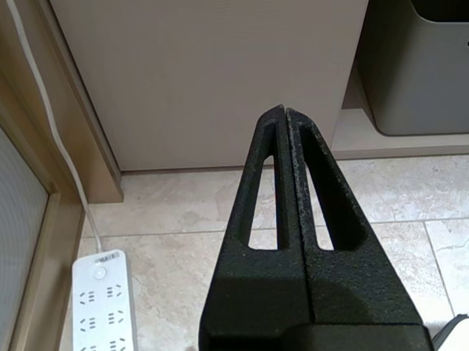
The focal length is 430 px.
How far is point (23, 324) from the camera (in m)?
0.585
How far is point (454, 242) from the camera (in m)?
0.773
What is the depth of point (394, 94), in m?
0.777
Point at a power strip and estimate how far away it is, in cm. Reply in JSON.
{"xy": [103, 297], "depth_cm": 68.7}
